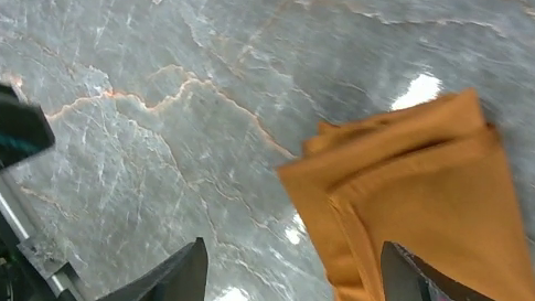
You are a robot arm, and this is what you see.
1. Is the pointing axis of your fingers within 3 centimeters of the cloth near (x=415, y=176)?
no
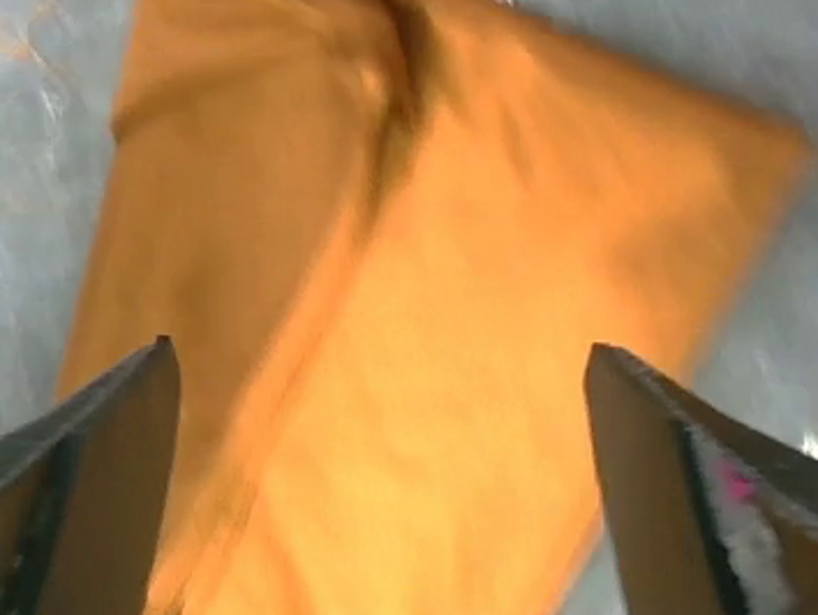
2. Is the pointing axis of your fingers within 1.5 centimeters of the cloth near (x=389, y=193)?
no
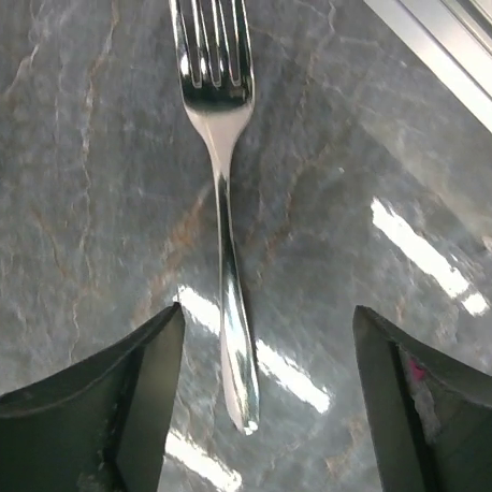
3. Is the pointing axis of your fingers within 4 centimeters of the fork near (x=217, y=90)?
no
